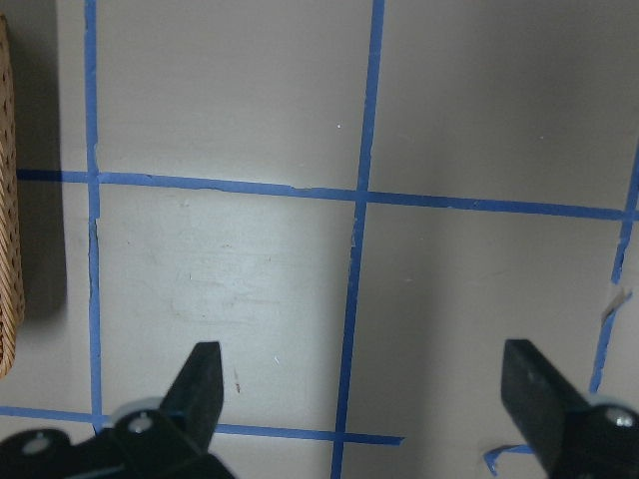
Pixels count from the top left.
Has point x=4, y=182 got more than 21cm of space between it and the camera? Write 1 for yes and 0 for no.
1
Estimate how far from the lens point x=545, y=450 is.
Somewhere near 11.3cm.
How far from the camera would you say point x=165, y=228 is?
Roughly 42.9cm from the viewpoint.
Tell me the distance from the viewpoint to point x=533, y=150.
That's 40.8cm.
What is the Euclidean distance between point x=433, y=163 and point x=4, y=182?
Around 37.0cm, point to point.
